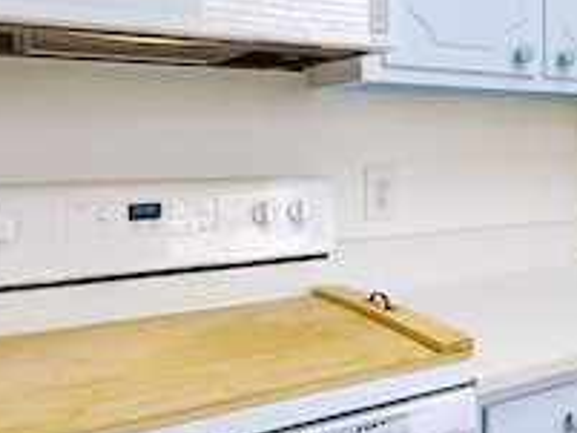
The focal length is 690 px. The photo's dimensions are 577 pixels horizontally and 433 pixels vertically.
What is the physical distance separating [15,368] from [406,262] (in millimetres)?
858

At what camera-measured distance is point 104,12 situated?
3.54 feet

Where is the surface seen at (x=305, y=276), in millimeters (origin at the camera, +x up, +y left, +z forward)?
(-122, -57, 1541)

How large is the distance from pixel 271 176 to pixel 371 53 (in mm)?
409

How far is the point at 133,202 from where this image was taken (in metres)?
1.44

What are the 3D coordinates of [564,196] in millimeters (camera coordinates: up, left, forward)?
(53, -811, 1907)

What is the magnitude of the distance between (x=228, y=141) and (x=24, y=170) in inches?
14.3

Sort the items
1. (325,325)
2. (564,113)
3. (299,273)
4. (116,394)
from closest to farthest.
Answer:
(116,394) < (325,325) < (299,273) < (564,113)

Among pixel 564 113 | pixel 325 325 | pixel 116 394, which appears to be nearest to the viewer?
pixel 116 394

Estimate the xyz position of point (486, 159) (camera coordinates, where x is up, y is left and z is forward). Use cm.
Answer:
(15, -54, 181)

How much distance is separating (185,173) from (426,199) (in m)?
0.58

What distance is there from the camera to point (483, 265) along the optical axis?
71.6 inches

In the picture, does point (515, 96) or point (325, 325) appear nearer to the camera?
point (325, 325)

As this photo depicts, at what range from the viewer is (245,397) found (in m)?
0.99

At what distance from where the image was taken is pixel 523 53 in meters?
1.43

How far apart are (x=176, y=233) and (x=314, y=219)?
0.27 metres

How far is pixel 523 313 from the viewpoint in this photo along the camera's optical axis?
1435mm

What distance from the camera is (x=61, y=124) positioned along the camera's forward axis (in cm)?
149

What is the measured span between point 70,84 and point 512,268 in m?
1.14

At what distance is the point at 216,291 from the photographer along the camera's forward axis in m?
1.48

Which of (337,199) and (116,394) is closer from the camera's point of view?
(116,394)

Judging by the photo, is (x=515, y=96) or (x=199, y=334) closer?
(x=199, y=334)

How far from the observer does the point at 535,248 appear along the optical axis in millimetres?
1875
